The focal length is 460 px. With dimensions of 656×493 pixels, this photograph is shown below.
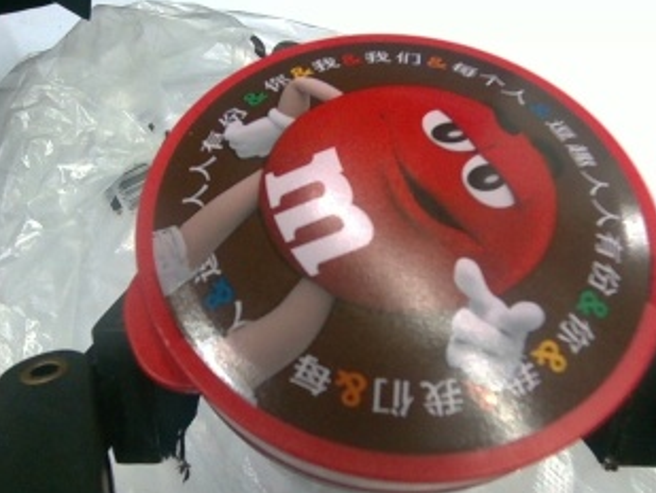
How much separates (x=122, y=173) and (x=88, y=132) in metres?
0.030

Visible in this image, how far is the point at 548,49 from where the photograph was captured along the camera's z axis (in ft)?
0.958

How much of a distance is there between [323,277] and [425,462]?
0.019m

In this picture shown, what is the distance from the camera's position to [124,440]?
0.060m

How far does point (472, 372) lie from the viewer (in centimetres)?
4.1

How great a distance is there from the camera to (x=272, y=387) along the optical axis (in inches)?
1.64

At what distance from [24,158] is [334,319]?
7.87 inches

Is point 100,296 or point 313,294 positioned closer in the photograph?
point 313,294

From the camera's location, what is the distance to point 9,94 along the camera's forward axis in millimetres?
208

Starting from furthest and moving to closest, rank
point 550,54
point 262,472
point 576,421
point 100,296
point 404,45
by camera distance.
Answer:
point 550,54, point 100,296, point 262,472, point 404,45, point 576,421

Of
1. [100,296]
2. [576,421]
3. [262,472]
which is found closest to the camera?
[576,421]

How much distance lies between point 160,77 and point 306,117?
21.0 centimetres

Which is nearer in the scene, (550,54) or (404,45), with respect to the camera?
(404,45)

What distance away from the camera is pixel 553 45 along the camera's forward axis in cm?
29.4

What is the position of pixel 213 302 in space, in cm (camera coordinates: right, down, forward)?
(-1.1, 0.6, 4.5)

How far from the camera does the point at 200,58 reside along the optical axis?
0.235 m

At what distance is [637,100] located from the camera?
27.1 cm

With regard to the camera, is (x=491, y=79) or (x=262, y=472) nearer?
(x=491, y=79)

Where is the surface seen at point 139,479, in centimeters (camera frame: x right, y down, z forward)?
(-6.7, 8.3, 16.3)

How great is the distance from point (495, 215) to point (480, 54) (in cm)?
2.8

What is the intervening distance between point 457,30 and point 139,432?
1.025 ft

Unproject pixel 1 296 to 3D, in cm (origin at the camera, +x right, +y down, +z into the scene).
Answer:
(-11.5, 1.8, 16.2)

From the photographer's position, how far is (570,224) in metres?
0.049
